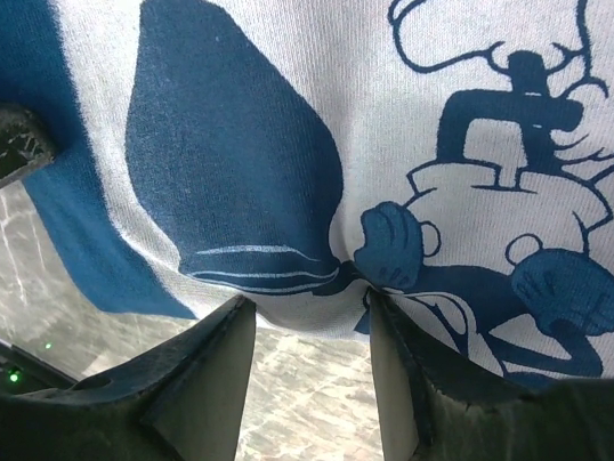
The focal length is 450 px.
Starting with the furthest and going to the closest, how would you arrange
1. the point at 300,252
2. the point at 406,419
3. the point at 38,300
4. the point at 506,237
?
the point at 38,300 → the point at 300,252 → the point at 506,237 → the point at 406,419

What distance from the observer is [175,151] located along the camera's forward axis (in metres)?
0.110

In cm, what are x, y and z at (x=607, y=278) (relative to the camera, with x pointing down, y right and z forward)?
(1.1, 6.6, 9.4)

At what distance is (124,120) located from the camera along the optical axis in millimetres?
109

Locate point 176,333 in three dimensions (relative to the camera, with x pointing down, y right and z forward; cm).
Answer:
(6.1, -7.6, 26.4)

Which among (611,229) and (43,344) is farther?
(43,344)

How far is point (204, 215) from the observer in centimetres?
12.0

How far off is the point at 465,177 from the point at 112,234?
0.339ft

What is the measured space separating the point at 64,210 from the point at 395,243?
101mm

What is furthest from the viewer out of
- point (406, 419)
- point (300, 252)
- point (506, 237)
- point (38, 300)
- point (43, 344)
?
point (43, 344)

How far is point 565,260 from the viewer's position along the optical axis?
0.096m

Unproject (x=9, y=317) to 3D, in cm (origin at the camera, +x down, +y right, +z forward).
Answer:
(7.9, -26.8, 41.1)

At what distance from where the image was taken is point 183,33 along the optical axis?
91mm

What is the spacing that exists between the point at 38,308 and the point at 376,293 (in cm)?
32.4

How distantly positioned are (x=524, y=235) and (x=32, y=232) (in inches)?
10.70

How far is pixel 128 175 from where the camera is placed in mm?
119

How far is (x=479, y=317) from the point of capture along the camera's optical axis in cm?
11.7

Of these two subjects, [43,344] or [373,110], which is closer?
[373,110]

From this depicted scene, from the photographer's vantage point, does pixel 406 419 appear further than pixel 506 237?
No

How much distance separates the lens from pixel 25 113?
10.7cm

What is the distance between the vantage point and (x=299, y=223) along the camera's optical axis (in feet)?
0.375
